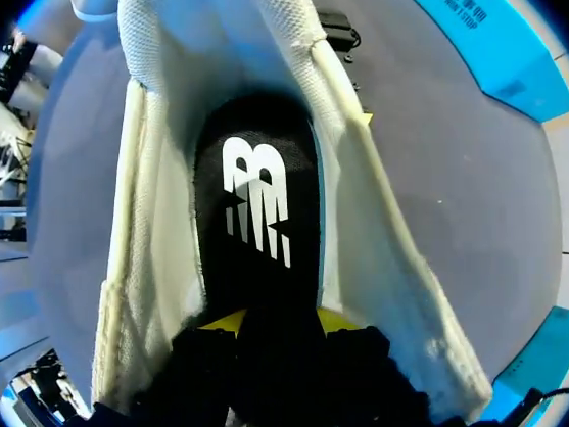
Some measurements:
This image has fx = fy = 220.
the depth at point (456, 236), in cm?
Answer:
About 13.6 centimeters.
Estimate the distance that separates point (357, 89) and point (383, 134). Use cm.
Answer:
Straight line: 4.2 centimeters.
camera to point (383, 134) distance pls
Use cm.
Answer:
Looks like 14.0 centimeters.
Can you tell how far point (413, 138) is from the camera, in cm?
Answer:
14.1 centimeters from the camera.
